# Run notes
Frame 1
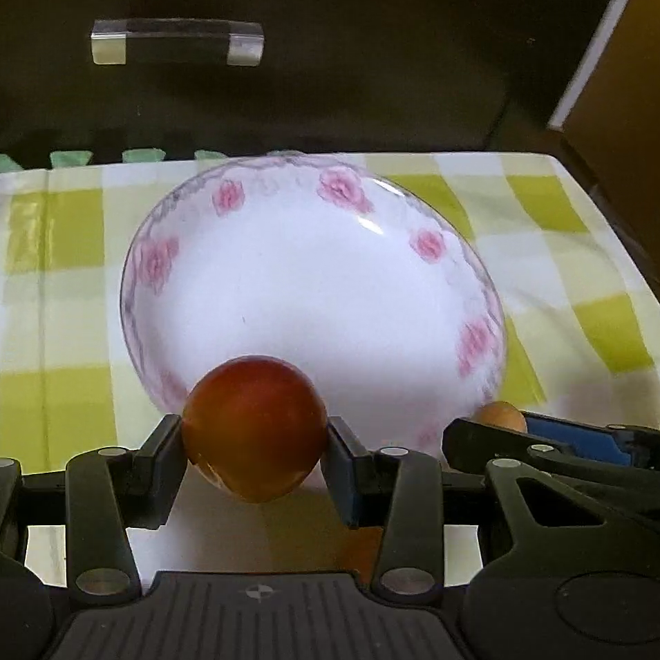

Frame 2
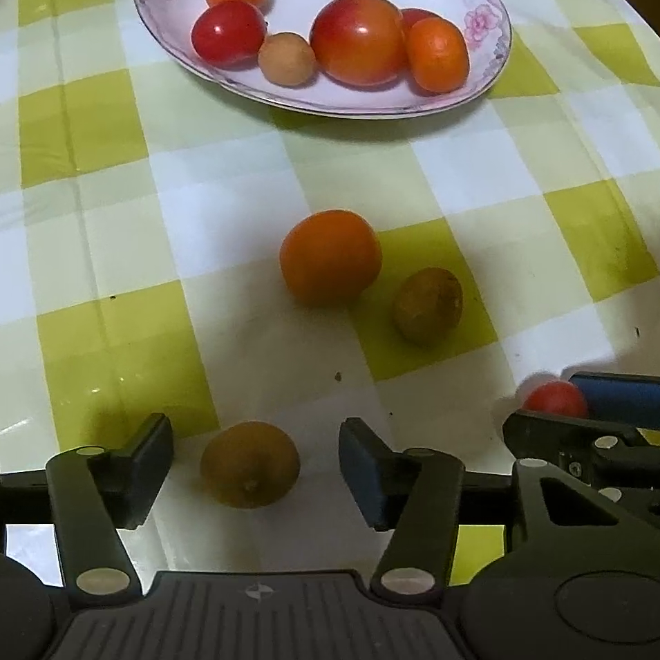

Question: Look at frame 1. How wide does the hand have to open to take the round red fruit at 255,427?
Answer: ~1.6 inches

